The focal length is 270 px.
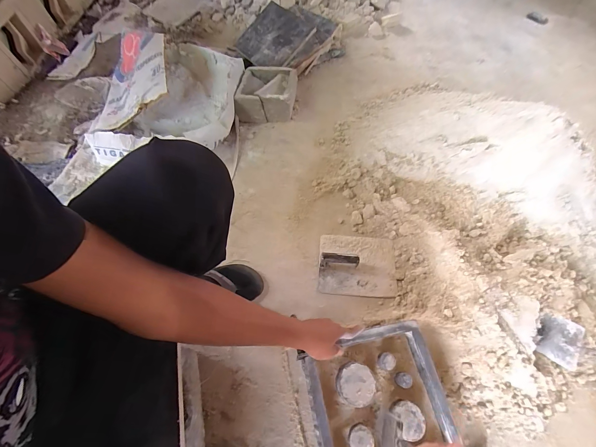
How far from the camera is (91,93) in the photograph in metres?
1.019

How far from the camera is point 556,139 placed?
613 mm

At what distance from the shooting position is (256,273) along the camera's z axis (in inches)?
28.65

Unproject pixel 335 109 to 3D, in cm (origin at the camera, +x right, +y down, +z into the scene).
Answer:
(14.3, -43.4, 102.7)

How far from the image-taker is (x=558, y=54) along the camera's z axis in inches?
46.96

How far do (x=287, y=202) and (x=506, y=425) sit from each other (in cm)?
72.6

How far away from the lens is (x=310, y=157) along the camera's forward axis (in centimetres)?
89.4

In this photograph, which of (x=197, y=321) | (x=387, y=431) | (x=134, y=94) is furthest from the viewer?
(x=134, y=94)

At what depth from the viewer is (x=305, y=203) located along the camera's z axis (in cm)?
83.0

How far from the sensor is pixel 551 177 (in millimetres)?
675

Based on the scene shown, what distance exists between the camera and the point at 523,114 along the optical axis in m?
0.648

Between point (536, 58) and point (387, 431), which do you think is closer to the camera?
point (387, 431)

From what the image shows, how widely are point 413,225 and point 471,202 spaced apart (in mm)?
167

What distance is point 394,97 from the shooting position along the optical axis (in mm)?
1012

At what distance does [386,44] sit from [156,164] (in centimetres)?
130.2

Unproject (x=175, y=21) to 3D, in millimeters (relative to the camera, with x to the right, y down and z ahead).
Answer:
(-559, -922, 1236)

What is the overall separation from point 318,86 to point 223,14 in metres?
0.602

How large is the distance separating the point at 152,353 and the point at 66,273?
0.292 meters

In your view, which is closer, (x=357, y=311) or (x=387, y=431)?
(x=387, y=431)

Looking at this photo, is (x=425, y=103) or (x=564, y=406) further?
(x=425, y=103)

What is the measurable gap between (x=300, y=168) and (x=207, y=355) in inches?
23.06

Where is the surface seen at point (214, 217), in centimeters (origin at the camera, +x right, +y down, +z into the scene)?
(-8.9, -0.6, 29.1)

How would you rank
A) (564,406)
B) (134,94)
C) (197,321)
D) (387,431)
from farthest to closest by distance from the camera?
(134,94) → (564,406) → (387,431) → (197,321)
